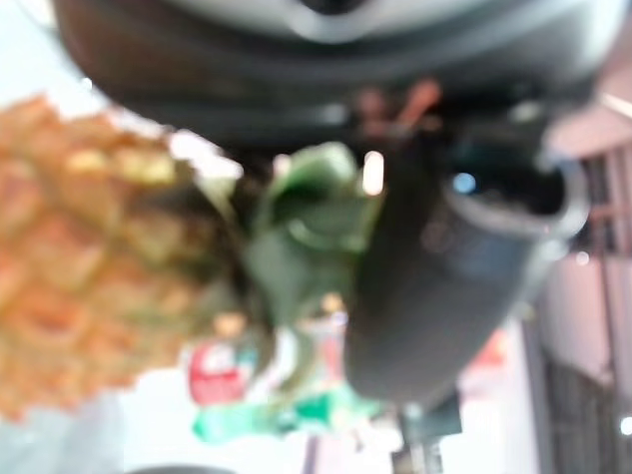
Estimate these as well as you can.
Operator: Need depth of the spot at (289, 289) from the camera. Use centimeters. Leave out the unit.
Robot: 9
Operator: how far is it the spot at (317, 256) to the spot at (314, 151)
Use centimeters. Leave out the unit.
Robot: 3
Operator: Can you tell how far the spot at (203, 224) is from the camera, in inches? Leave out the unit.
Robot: 3
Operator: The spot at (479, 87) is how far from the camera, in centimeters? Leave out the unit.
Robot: 5
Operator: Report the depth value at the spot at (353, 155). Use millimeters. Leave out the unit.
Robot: 71
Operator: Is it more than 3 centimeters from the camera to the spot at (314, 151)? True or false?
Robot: True.
